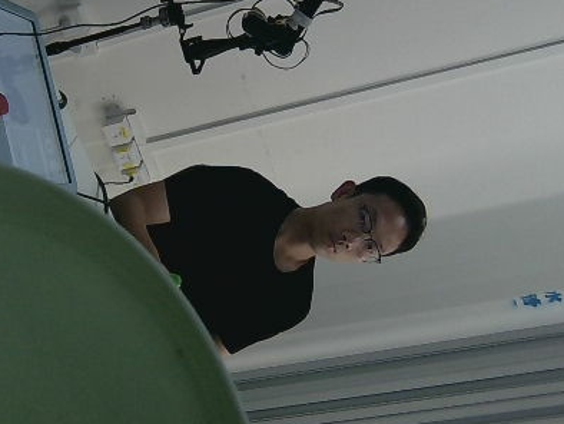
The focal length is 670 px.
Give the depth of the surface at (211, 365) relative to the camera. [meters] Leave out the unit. 0.166
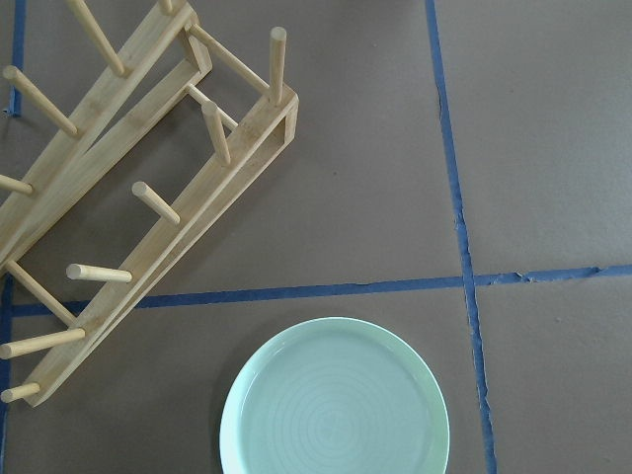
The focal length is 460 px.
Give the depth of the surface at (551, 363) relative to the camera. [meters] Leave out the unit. 0.410
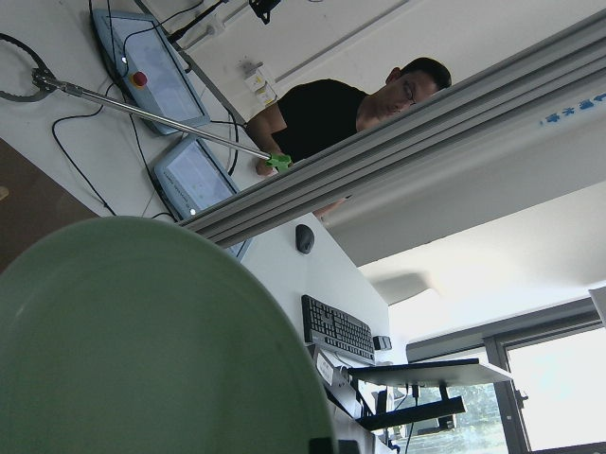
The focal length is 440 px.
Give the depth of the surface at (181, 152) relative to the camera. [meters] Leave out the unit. 1.006
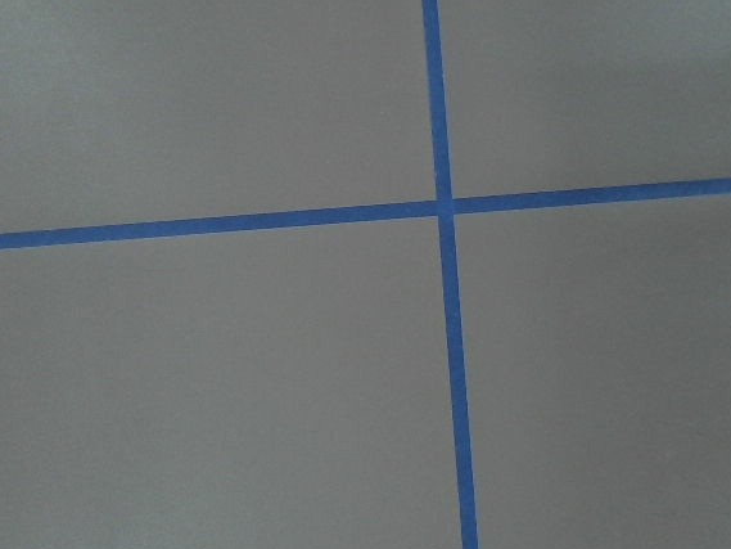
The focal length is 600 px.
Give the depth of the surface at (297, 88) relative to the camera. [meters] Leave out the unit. 0.382
